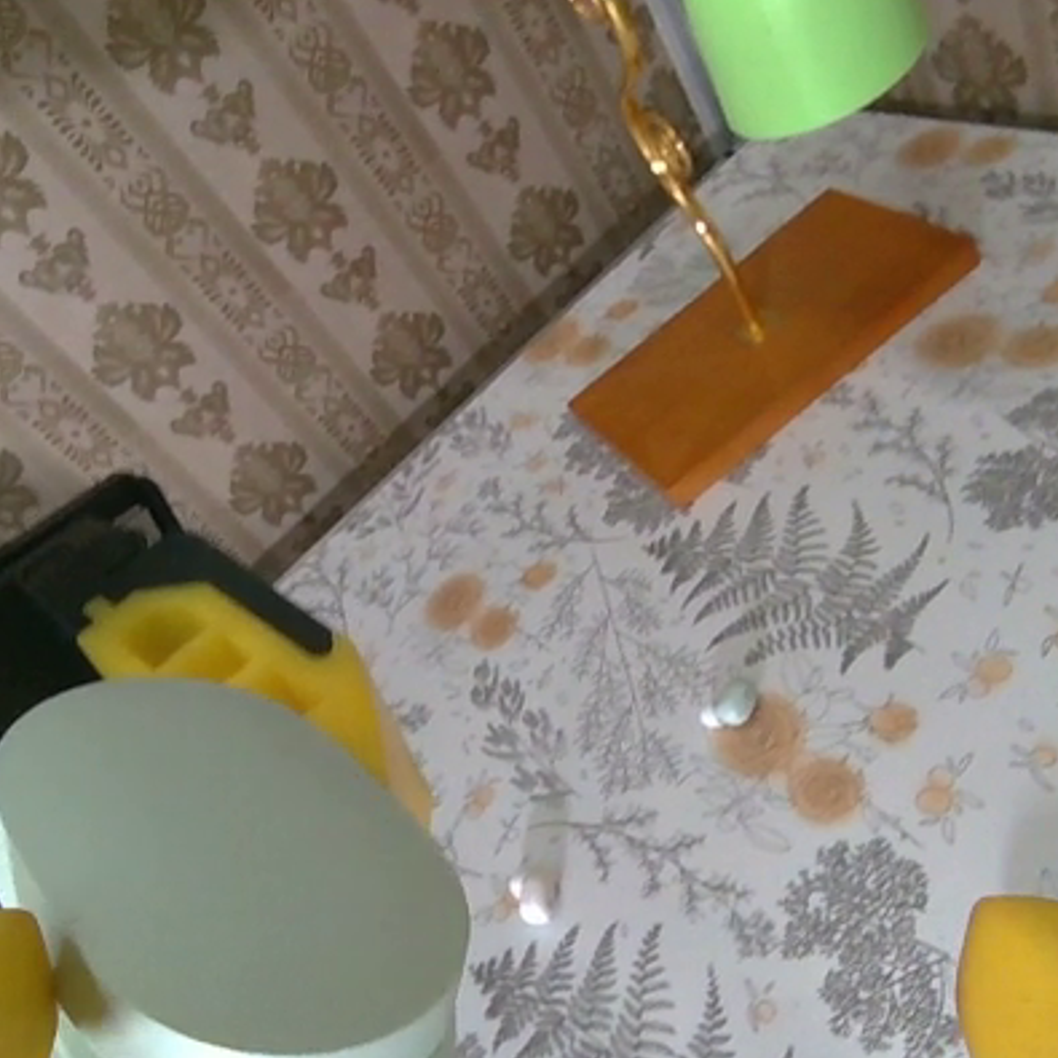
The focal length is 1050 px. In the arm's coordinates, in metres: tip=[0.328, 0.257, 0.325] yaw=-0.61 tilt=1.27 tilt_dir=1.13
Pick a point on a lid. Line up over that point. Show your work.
Lid: at (223, 912)
Where the gripper would land: below the image
Gap right in the image ≈ -0.026 m
Gap up in the image ≈ 0.007 m
Image right, in the arm's axes = (cos(yaw), sin(yaw)) = (cos(-0.61), sin(-0.61)) = (0.820, -0.573)
Image up, in the arm's axes = (-sin(yaw), cos(yaw)) = (0.573, 0.820)
Move = gap right · image right + gap up · image up = -0.026 · (0.820, -0.573) + 0.007 · (0.573, 0.820) = (-0.017, 0.021) m
Goal = tip + move = (0.328, 0.257) + (-0.017, 0.021) = (0.311, 0.278) m
Length of the move = √((-0.017)² + 0.021²) = 0.027 m
Lined up before moving (within 0.02 m)? 0.027 ≥ 0.02, so no
